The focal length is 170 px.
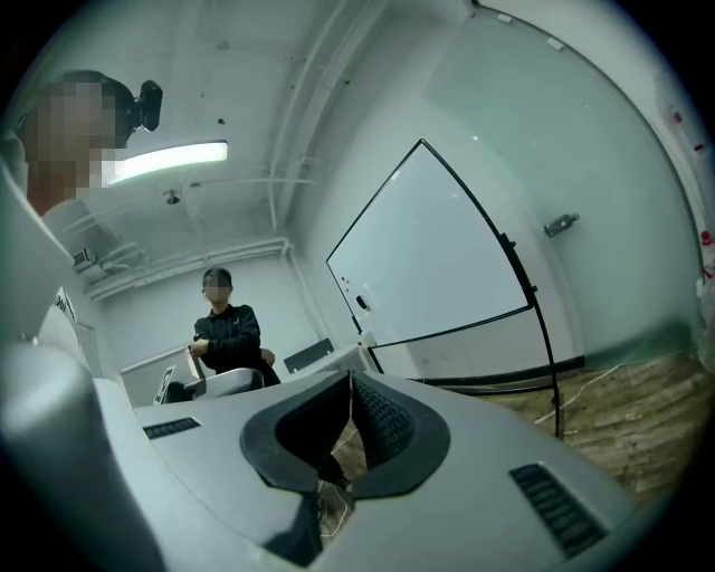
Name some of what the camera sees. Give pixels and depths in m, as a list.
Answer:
- board [435, 257]: 0.782 m

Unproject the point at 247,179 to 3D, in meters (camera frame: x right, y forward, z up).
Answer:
(-1.282, 1.612, 1.293)

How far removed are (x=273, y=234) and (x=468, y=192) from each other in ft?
10.03

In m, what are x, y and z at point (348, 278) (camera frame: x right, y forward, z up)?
(-0.055, 1.374, 0.070)

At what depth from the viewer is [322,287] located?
2823 millimetres

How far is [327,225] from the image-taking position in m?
2.28

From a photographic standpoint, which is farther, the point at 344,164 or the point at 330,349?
the point at 330,349

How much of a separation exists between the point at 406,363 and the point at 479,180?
1972 millimetres

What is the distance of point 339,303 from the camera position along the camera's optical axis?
2.54 m

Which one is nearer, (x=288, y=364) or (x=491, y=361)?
(x=491, y=361)

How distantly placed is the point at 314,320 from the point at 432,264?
2357 mm

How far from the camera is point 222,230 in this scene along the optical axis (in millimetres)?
2367

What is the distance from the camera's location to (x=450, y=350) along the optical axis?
141.6cm

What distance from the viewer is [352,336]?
97.99 inches

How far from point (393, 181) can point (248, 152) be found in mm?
2279

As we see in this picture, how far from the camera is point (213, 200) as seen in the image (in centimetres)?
203.9

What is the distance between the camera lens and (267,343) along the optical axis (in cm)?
229.0

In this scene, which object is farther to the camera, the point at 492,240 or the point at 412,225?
the point at 412,225
